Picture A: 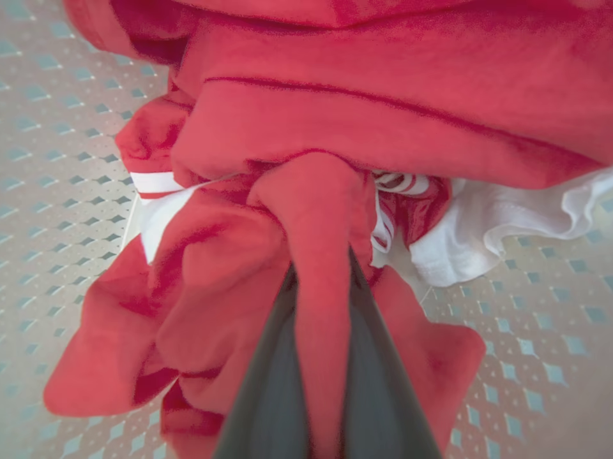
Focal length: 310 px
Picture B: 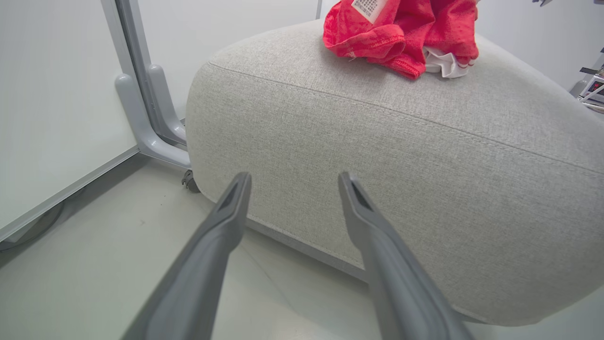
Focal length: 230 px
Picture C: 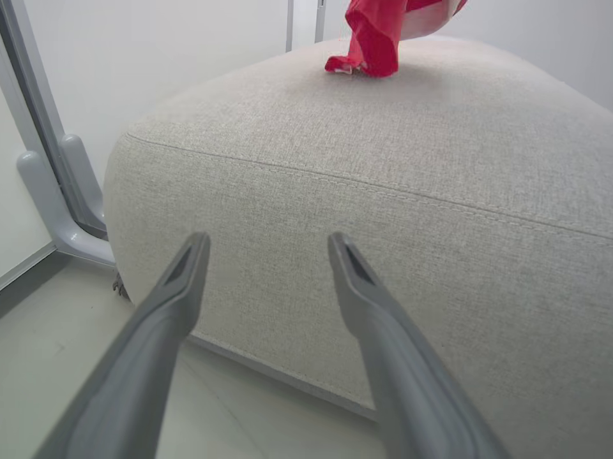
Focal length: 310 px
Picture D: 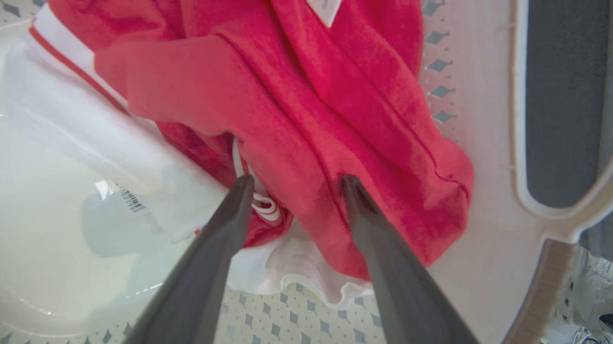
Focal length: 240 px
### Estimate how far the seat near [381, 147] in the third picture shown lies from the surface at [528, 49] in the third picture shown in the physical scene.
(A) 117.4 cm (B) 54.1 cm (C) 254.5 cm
A

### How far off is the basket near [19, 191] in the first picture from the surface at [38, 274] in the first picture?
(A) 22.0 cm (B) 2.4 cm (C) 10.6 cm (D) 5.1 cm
D

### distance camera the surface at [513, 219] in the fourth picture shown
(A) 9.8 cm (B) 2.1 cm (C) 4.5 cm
A

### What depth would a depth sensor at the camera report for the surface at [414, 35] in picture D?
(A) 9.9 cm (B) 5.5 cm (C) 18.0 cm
A

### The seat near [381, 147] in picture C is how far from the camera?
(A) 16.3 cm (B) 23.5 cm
B

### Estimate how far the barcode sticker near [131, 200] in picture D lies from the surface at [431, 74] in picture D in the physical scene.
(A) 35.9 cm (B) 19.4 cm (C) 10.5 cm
B

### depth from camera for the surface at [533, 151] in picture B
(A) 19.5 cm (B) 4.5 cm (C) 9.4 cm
A

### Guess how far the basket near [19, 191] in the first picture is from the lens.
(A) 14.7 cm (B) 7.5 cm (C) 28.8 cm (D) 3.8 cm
A

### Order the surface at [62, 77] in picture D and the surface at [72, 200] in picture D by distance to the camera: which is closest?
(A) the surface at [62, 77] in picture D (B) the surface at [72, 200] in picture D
A

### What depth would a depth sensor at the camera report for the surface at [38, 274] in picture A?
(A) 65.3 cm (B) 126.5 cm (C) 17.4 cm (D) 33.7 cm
C

